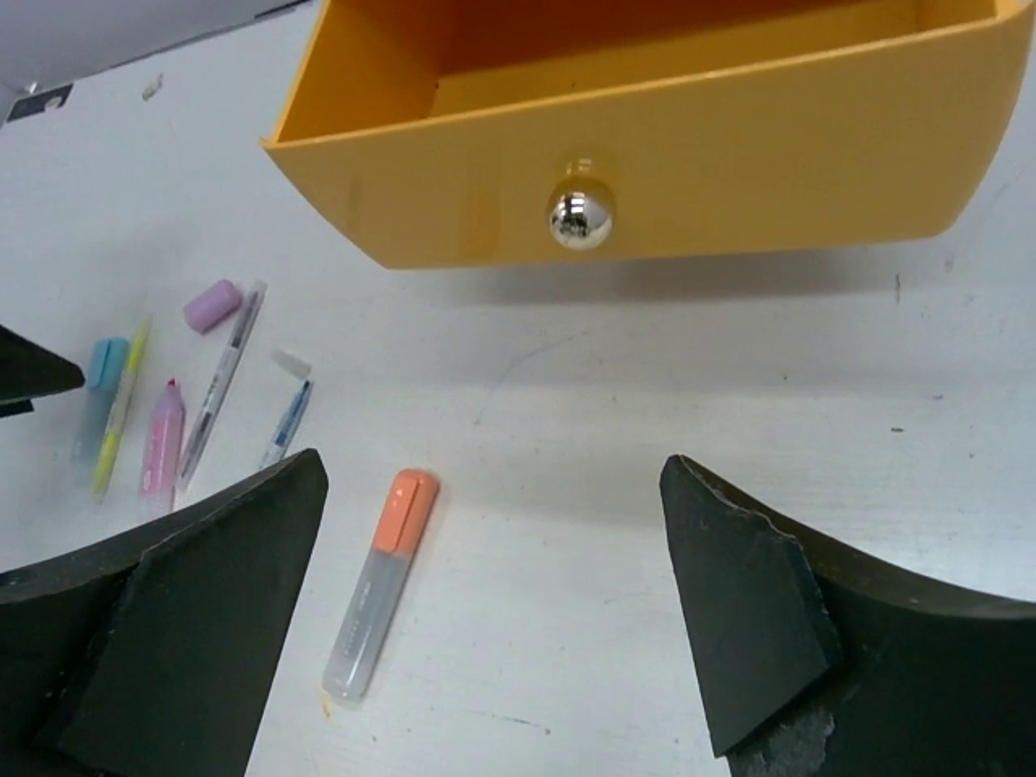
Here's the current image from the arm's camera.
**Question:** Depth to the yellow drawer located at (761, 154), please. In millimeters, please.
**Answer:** The yellow drawer located at (761, 154) sits about 179 millimeters away.

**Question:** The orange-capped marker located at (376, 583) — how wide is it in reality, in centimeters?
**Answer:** Best guess: 2.3 centimeters.

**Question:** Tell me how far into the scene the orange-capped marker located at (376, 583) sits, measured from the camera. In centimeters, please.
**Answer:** It's 32.6 centimeters away.

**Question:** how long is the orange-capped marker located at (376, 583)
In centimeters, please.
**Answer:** Around 12.1 centimeters long.

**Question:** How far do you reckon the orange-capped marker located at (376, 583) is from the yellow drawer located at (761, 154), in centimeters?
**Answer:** Around 26.2 centimeters, point to point.

